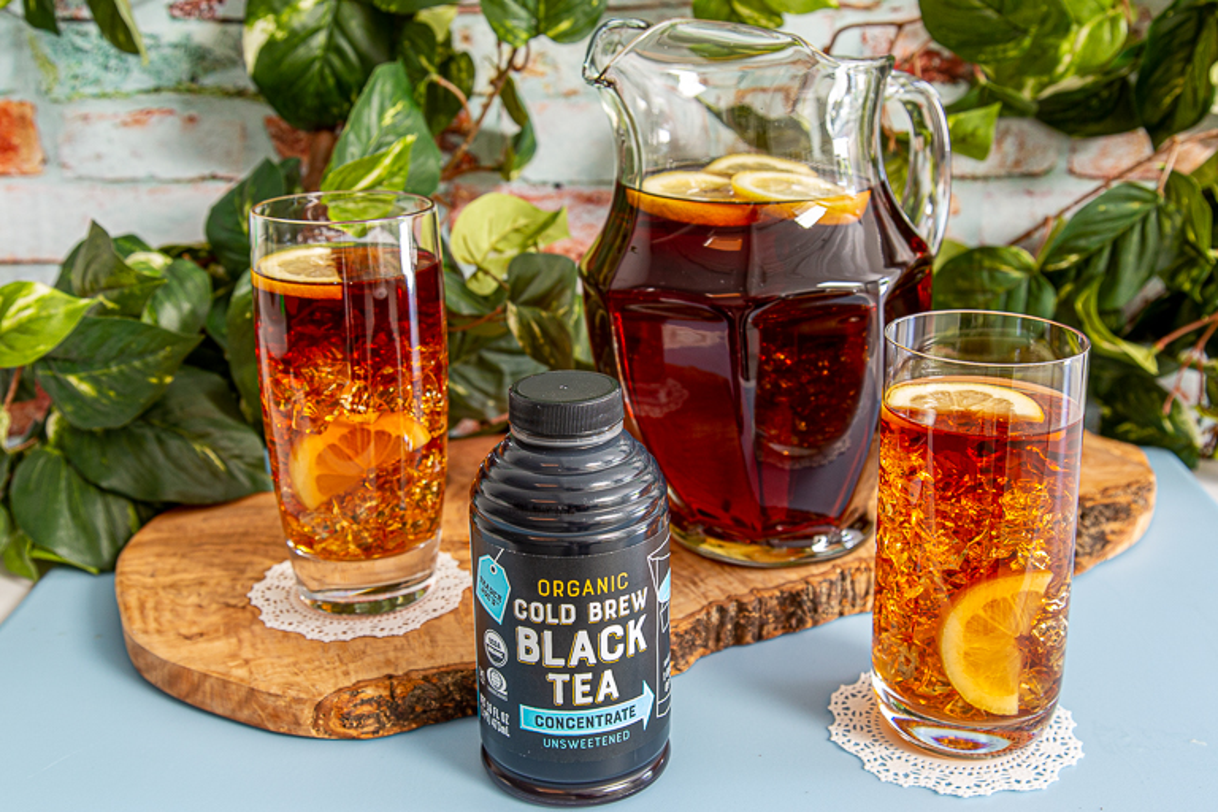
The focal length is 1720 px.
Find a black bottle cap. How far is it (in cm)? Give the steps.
Position in the image: (565, 405)
Opposite edges: (508, 406), (620, 403)
Apparent span = √((620 - 508)² + (406 - 403)²) = 112 px
True span ≈ 4.0 cm
Distance = focal length · true span / apparent span = 1720 · 4.0 / 112 = 61.4 cm
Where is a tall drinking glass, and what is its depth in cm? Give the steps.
Position in the image: (977, 527)
Opposite edges: (961, 755), (987, 314)
Apparent span = √((987 - 961)² + (755 - 314)²) = 442 px
True span ≈ 16.2 cm
Distance = focal length · true span / apparent span = 1720 · 16.2 / 442 = 63.0 cm
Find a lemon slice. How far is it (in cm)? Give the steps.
Position in the image: (965, 398)
Opposite edges: (888, 392), (1044, 411)
Apparent span = √((1044 - 888)² + (411 - 392)²) = 157 px
True span ≈ 5.7 cm
Distance = focal length · true span / apparent span = 1720 · 5.7 / 157 = 62.4 cm
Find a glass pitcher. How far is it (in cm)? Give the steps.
Position in the image: (757, 271)
Opposite edges: (747, 29), (771, 562)
Apparent span = √((771 - 747)² + (562 - 29)²) = 534 px
True span ≈ 22.9 cm
Distance = focal length · true span / apparent span = 1720 · 22.9 / 534 = 73.8 cm
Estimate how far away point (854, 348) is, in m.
0.732
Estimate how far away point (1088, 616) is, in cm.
76.7
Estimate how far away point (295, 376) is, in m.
0.700
